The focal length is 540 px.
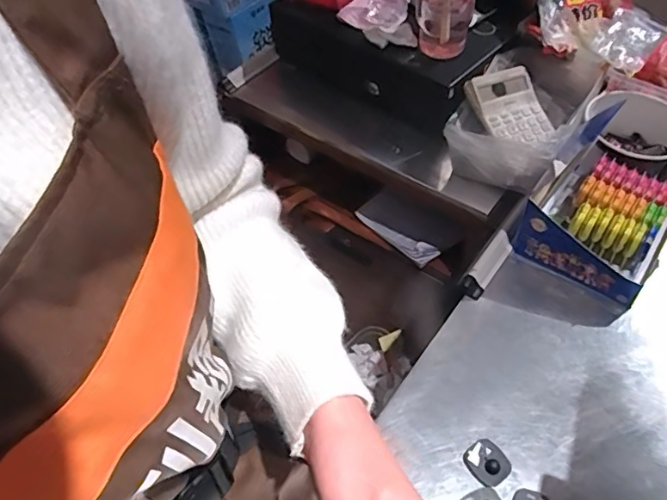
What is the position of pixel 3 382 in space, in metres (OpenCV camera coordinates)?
(-0.106, 0.043, 0.186)

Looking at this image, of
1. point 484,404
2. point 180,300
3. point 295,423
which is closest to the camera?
point 180,300

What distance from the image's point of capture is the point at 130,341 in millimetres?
222

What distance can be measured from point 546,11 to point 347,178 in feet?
1.399

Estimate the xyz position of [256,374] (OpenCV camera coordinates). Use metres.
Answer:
(-0.048, 0.082, 0.356)

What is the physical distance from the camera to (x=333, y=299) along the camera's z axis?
388 mm

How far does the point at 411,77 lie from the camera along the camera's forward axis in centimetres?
86.8

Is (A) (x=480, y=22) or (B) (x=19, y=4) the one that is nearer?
(B) (x=19, y=4)

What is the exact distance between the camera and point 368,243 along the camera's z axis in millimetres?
1043

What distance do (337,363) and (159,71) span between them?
195 mm

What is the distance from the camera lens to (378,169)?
35.52 inches

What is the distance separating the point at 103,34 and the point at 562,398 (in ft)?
1.937

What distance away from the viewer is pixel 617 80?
81.1cm

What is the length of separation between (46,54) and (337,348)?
0.227 meters

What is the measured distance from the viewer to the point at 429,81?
842 millimetres

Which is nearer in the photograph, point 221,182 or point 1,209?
point 1,209

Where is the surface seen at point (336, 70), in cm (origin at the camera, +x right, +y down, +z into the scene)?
(0.9, -32.9, 99.6)

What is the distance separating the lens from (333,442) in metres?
0.297

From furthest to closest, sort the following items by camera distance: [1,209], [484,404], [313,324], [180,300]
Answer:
[484,404]
[313,324]
[180,300]
[1,209]

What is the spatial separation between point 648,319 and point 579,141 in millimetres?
316

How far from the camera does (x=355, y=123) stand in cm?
101.4

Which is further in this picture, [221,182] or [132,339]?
[221,182]

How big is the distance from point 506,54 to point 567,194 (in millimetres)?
288
